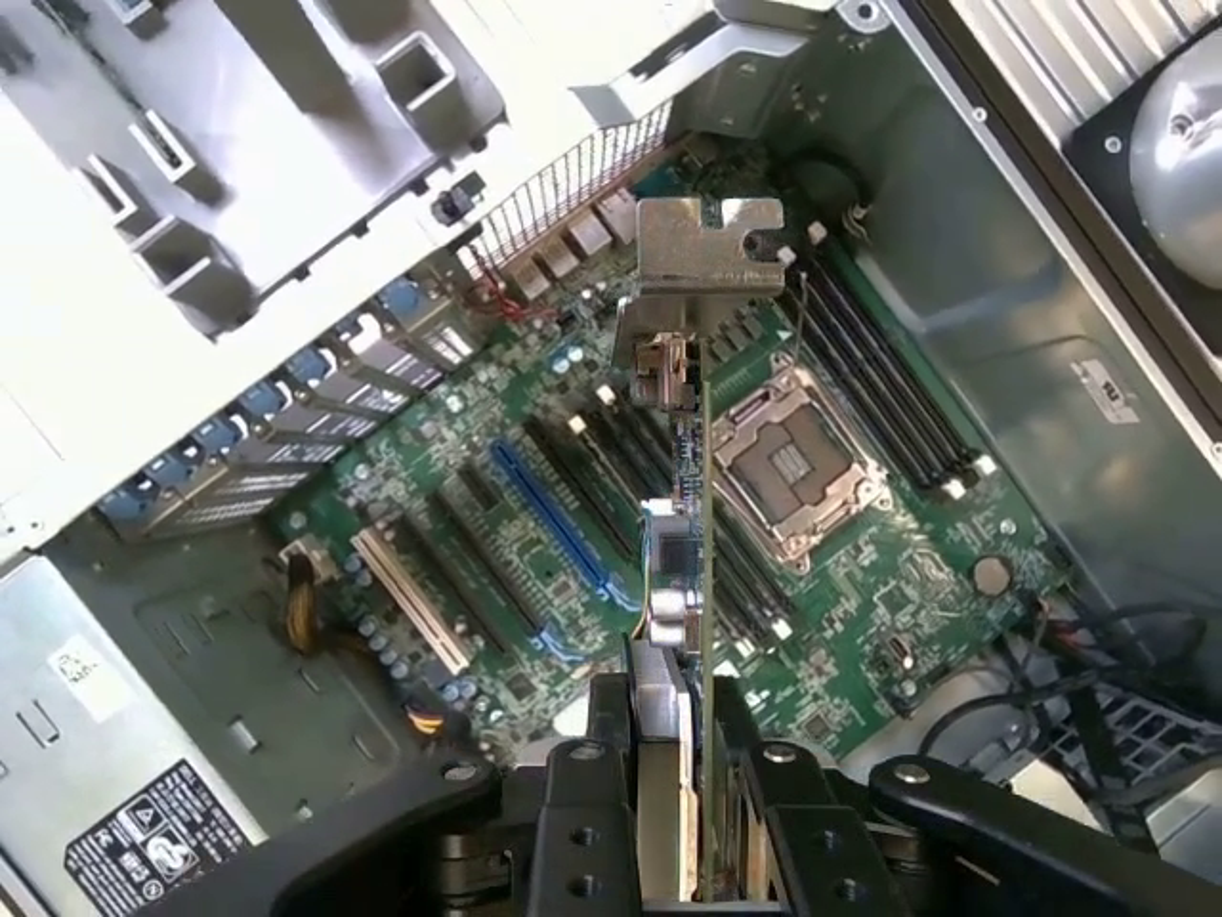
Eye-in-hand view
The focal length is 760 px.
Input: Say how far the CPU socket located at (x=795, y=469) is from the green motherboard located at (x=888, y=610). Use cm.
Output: I'd say 9.0 cm.
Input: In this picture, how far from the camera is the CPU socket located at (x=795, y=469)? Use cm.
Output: Estimated at 39.2 cm.
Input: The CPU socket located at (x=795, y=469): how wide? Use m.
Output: Around 0.074 m, I'd say.
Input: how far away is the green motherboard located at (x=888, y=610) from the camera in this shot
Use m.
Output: The camera is 0.397 m from the green motherboard located at (x=888, y=610).
